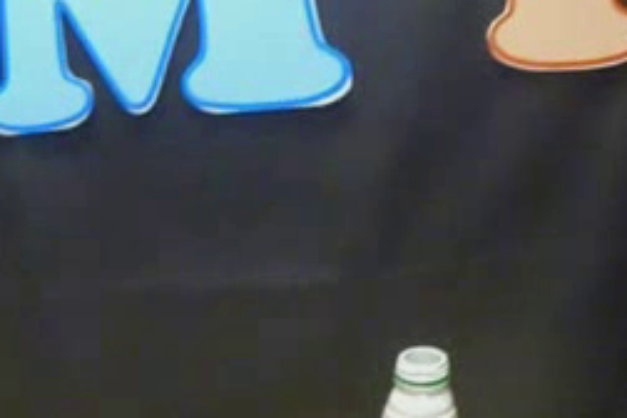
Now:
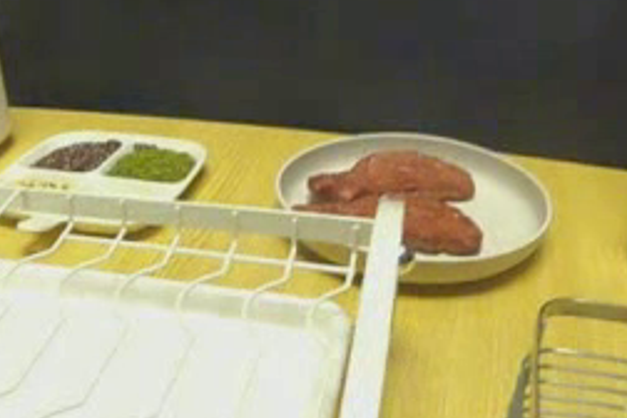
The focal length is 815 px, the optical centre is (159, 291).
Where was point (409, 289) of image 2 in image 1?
out of view
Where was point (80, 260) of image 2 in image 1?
out of view
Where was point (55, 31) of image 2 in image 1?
out of view
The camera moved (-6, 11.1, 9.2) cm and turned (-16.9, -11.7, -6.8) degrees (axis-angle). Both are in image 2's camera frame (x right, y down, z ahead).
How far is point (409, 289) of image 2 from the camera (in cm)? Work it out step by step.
Same point in image 1: out of view, so can't triangulate
Depth: about 50.5 cm
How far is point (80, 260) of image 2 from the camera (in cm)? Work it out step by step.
Same point in image 1: out of view, so can't triangulate
Depth: about 54.8 cm
